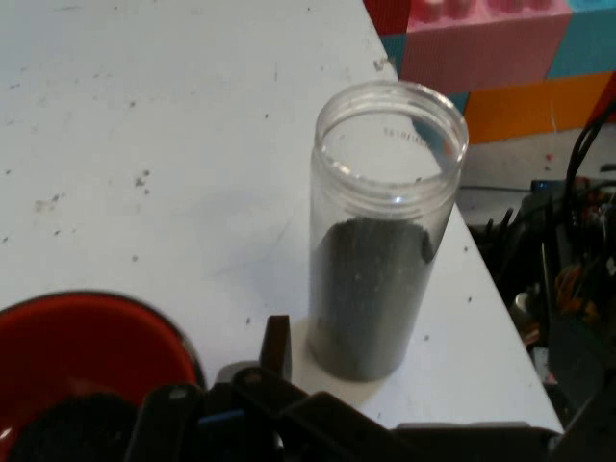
Input: Quick check: the jar wider than 36 millimeters?
A: No B: Yes
Output: B: Yes
Input: Hey, which is nearer the camera, the bowl or the jar?
A: the jar B: the bowl
Output: A: the jar
